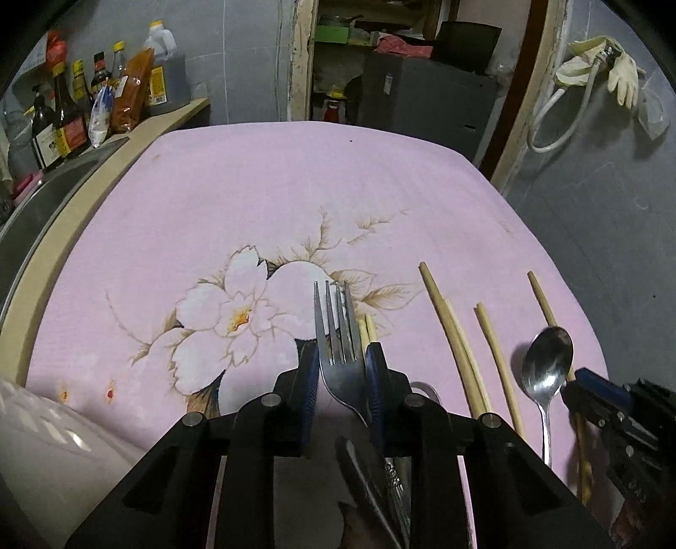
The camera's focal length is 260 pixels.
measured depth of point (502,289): 16.4 cm
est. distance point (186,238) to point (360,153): 19.5 cm
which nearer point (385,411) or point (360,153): Point (385,411)
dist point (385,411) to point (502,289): 14.3 cm
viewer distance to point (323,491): 8.5 cm
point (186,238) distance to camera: 16.3 cm
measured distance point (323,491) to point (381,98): 123.3 cm
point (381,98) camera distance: 90.6 cm
